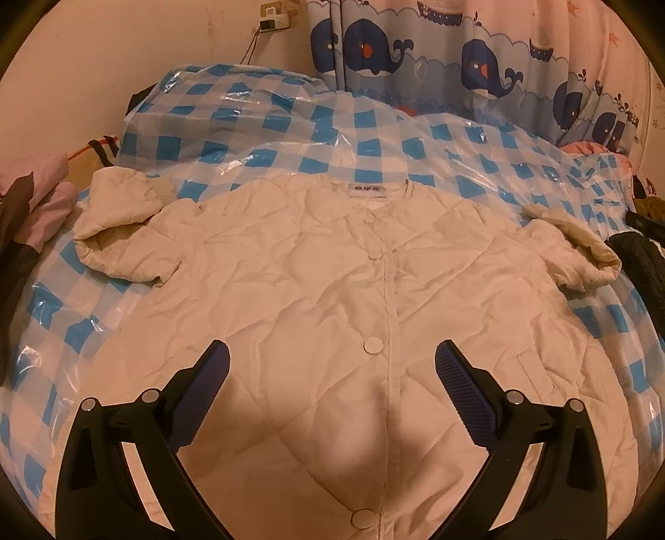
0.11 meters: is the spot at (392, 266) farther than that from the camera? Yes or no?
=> yes
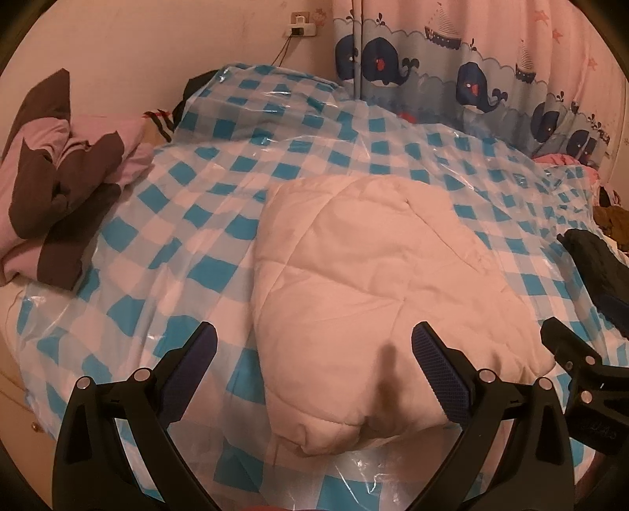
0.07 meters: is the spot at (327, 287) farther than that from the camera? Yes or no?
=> yes
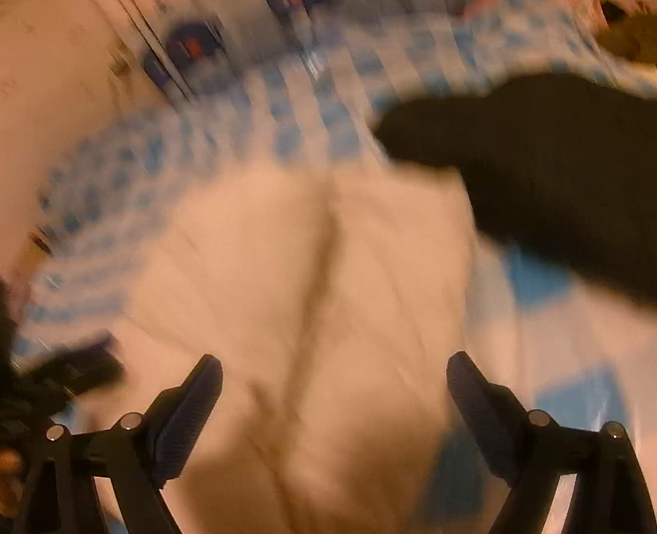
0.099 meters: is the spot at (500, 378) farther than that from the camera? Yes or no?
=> yes
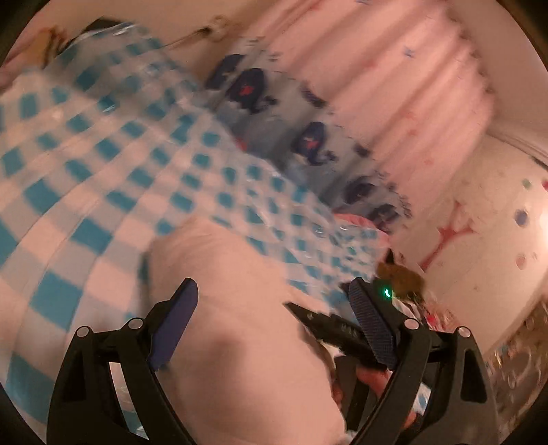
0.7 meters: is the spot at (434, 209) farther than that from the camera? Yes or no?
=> yes
